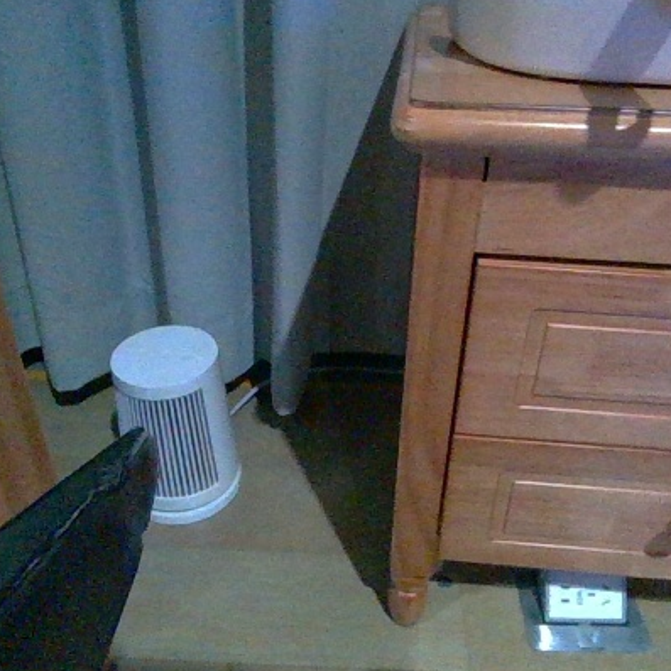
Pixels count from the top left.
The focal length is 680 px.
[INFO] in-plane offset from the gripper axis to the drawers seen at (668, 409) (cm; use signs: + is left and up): [-19.6, -20.9]
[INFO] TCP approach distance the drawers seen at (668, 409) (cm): 28.0
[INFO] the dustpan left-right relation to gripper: right
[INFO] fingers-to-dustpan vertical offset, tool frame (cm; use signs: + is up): +2.5
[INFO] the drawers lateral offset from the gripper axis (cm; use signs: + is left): -19.6
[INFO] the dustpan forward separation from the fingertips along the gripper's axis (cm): 33.6
